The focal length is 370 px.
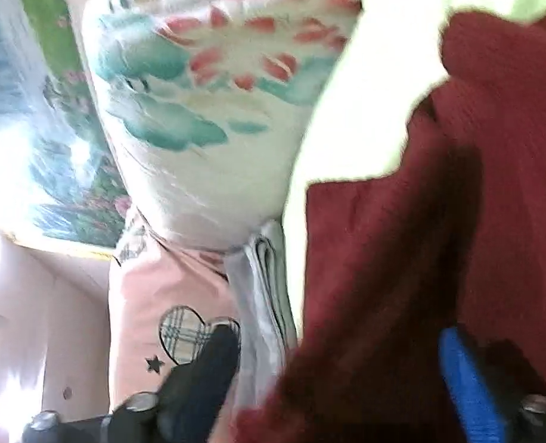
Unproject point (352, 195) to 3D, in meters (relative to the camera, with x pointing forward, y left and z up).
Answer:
(0.245, -0.054, 0.018)

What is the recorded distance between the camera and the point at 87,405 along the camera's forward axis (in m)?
2.388

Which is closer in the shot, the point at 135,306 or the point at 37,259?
the point at 135,306

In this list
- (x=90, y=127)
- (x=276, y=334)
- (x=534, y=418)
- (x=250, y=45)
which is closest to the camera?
(x=534, y=418)

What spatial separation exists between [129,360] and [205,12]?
749 mm

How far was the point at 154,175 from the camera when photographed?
2.195ft

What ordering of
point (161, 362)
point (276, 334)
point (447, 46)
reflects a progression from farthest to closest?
point (161, 362) > point (276, 334) > point (447, 46)

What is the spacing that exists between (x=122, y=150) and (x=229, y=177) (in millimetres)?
218

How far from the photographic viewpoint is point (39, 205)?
1.351 m

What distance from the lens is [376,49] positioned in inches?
12.02

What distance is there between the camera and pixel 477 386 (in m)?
0.074

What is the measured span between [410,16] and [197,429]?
0.943 ft

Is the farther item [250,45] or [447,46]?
[250,45]

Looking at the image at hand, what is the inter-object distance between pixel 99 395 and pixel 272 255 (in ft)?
9.058

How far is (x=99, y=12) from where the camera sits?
40.7cm

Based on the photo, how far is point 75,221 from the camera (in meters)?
1.454

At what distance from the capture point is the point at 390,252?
4.79 inches

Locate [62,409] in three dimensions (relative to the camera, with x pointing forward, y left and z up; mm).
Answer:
(2102, 1626, -1336)

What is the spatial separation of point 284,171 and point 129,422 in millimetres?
570

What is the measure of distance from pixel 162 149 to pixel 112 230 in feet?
3.510

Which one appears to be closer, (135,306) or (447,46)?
(447,46)

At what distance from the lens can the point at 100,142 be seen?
3.231 ft

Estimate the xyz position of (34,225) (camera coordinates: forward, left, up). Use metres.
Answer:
(1.528, 1.197, -0.012)
